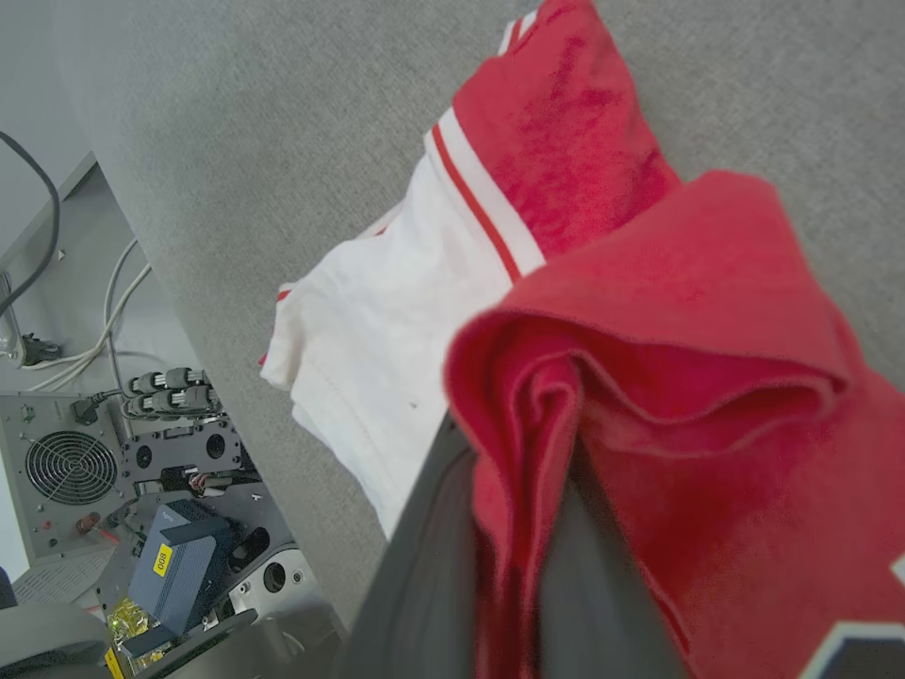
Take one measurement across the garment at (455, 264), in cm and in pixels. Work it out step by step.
True span ≈ 17.9 cm
Edge pixels: (315, 435), (623, 62)
Span in pixels = sqrt((623 - 315)^2 + (435 - 62)^2) = 484 px
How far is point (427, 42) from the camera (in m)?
0.208
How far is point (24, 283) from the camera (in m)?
1.096
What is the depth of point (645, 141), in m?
0.156
